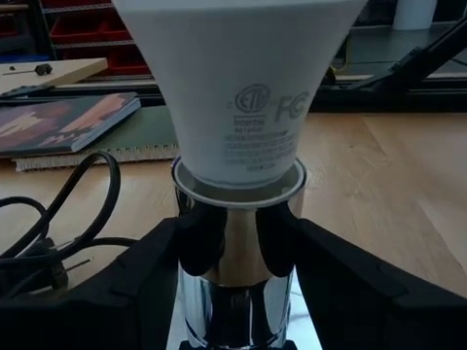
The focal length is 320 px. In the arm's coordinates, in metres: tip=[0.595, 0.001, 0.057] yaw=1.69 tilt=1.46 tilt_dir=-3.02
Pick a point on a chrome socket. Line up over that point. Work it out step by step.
Chrome socket: at (235, 262)
Going straight down, the gripper lands at: (237, 340)
Error right in the picture ≈ -0.001 m
Error up in the picture ≈ -0.017 m, after correcting for the viewing angle (in raw pixels, the point is above the landing spot)
Picture right, in the arm's axes = (cos(yaw), sin(yaw)) = (cos(1.69), sin(1.69)) = (-0.119, 0.993)
Picture up, in the arm's axes = (-sin(yaw), cos(yaw)) = (-0.993, -0.119)
Move = error right × picture right + error up × picture up = -0.001 × (-0.119, 0.993) + (-0.017) × (-0.993, -0.119) = (0.017, 0.001) m
New position = tip + move = (0.595, 0.001) + (0.017, 0.001) = (0.612, 0.002) m
Length of the move = √(0.017² + 0.001²) = 0.017 m
Lined up to begin with (within 0.02 m)? 0.017 < 0.02, so yes
